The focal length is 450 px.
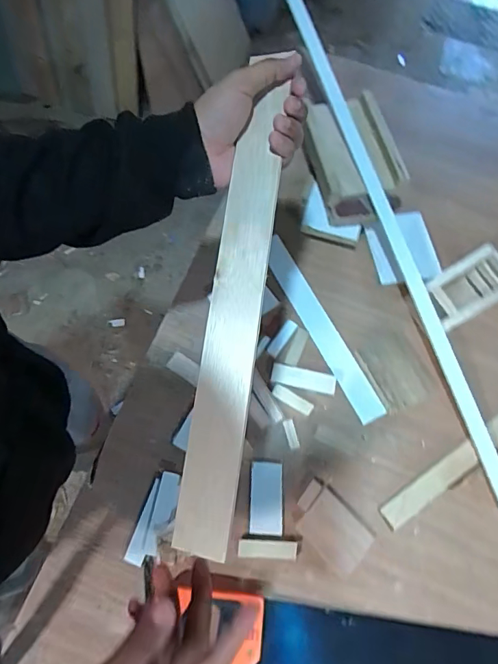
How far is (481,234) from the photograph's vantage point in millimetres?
805

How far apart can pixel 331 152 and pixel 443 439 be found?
489 mm

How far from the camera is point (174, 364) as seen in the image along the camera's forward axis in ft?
2.30

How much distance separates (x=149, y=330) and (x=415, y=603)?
43.18 inches

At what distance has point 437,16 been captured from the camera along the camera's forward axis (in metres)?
1.94

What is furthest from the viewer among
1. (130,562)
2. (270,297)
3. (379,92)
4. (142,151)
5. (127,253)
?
(127,253)

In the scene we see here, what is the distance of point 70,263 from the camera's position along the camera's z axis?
1.57 meters

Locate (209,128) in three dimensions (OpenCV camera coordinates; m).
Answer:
(-0.032, -0.167, 0.350)

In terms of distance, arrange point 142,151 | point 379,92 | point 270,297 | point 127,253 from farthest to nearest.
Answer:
point 127,253 → point 379,92 → point 270,297 → point 142,151

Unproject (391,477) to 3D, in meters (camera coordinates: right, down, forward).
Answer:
(0.200, 0.199, 0.673)

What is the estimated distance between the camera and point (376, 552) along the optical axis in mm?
643

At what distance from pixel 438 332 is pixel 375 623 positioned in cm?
39.2

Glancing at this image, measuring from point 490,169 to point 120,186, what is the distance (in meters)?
0.78

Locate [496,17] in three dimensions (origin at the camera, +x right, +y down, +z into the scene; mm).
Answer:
(1168, -1484, 1979)

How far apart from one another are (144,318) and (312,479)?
99.8 cm

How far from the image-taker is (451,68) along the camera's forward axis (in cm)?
199.8

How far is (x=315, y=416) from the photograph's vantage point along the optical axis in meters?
0.69

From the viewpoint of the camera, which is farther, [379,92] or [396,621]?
[379,92]

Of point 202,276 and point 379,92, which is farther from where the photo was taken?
point 379,92

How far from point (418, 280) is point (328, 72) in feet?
1.32

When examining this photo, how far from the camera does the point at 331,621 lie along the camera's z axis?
2.028ft

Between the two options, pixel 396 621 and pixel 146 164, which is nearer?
pixel 146 164

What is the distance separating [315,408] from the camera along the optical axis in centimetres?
69.2
